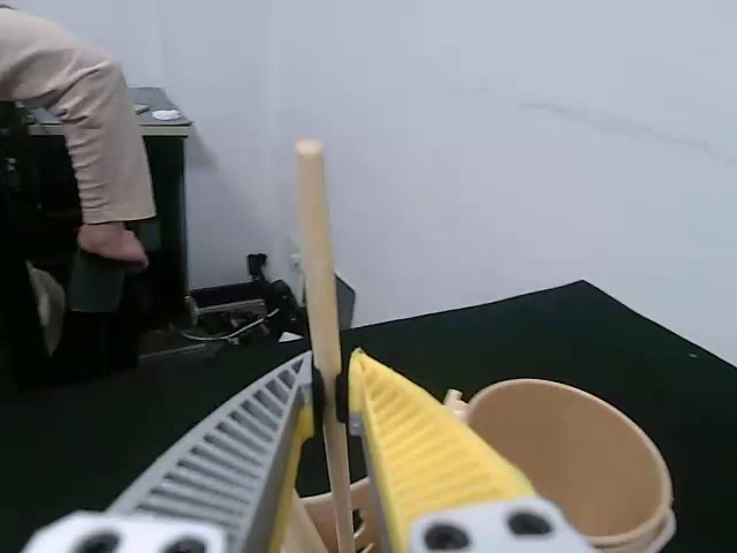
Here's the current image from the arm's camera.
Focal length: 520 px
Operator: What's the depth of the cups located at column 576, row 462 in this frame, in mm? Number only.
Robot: 240
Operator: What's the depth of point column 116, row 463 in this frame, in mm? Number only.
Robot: 391
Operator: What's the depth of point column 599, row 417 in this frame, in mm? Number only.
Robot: 231
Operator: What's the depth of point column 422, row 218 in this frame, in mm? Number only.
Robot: 1017
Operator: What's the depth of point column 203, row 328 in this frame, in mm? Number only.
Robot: 1532
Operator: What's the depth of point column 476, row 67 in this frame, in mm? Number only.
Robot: 832
